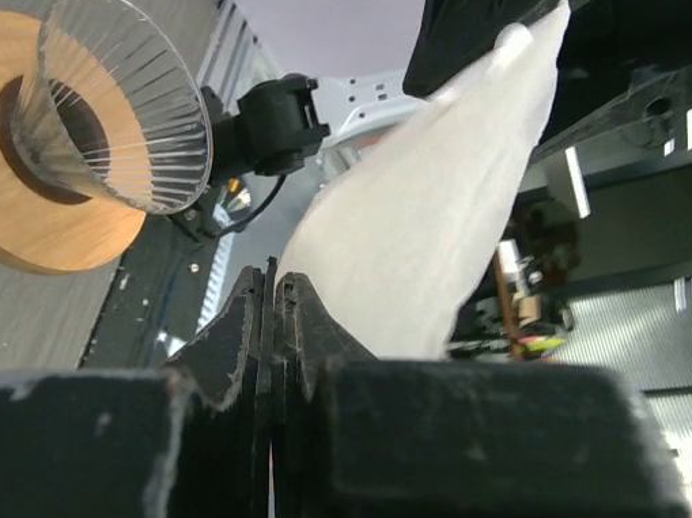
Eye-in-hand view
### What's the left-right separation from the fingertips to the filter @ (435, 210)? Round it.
0.04 metres right

